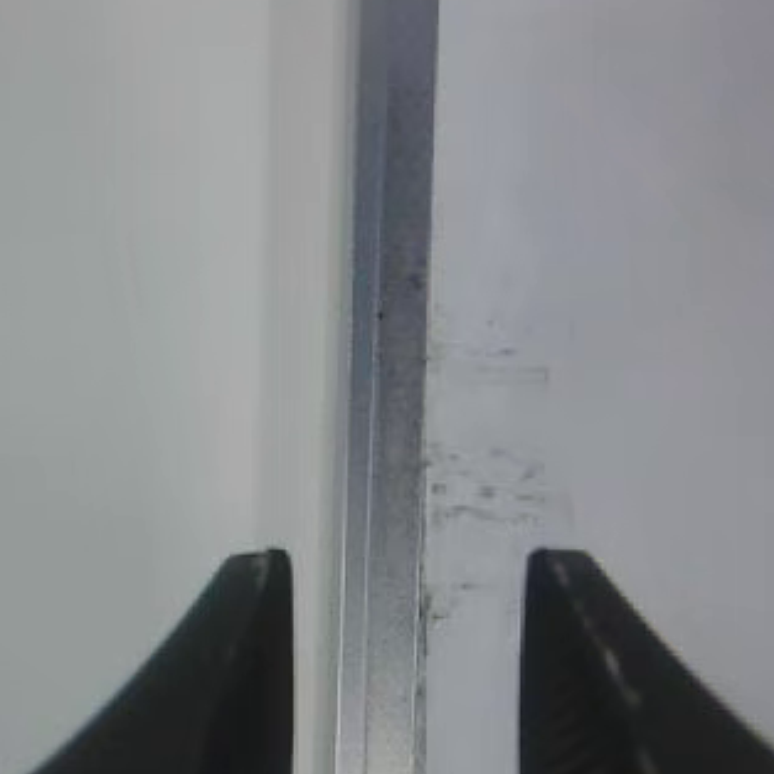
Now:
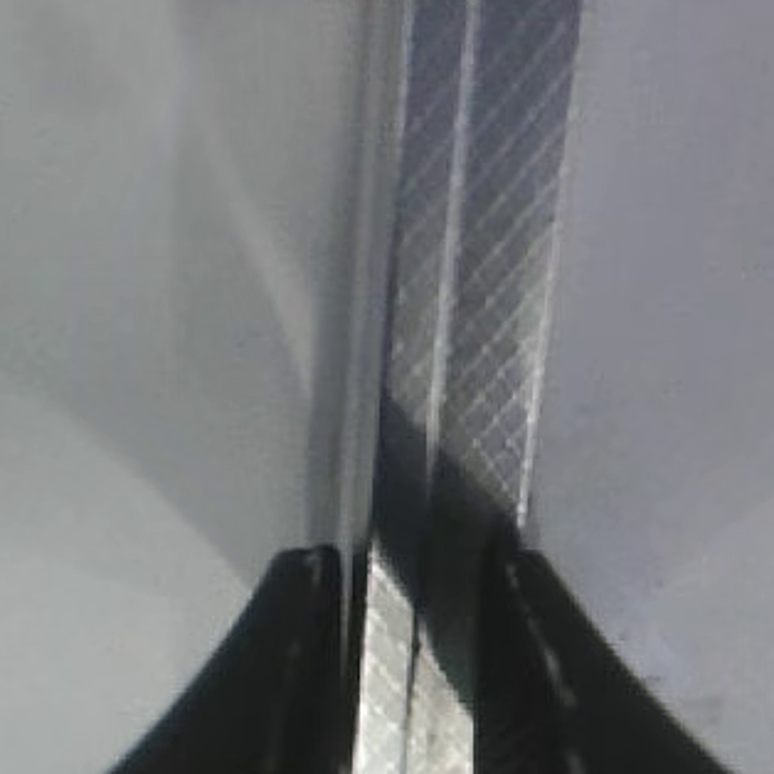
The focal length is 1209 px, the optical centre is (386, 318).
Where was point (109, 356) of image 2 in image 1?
[199, 213]
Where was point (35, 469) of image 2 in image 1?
[159, 277]
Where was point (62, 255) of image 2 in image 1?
[177, 157]
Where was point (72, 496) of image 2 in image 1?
[178, 294]
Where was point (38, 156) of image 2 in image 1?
[167, 107]
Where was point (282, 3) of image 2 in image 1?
[283, 33]
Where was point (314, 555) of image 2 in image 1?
on the gripper
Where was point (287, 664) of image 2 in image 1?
on the gripper
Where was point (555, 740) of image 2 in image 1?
on the gripper
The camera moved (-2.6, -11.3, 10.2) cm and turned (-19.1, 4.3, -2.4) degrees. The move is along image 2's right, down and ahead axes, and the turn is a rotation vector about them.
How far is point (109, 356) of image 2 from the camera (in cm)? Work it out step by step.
Same point in image 1: (199, 213)
Lens distortion: small
Without the rotation = (199, 213) rotated by (19.1, -4.3, 2.4) degrees = (96, -238)
Parallax in y = -238 - 356 = -594 px
Pixels from centre = -238 - 318 = -556 px
Depth = (focal length × move down - pixels from centre × move ahead) / parallax = (1209 × (-11.3) - (-556) × 10.2) / (-594) = (-13661.7 - (-5671.2)) / (-594) = -7990.5 / (-594) = 13.5 cm
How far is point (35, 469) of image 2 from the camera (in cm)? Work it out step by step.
Same point in image 1: (159, 277)
Lens distortion: small
Without the rotation = (159, 277) rotated by (19.1, -4.3, 2.4) degrees = (54, -165)
Parallax in y = -165 - 469 = -634 px
Pixels from centre = -165 - 318 = -483 px
Depth = (focal length × move down - pixels from centre × move ahead) / parallax = (1209 × (-11.3) - (-483) × 10.2) / (-634) = (-13661.7 - (-4926.6)) / (-634) = -8735.1 / (-634) = 13.8 cm
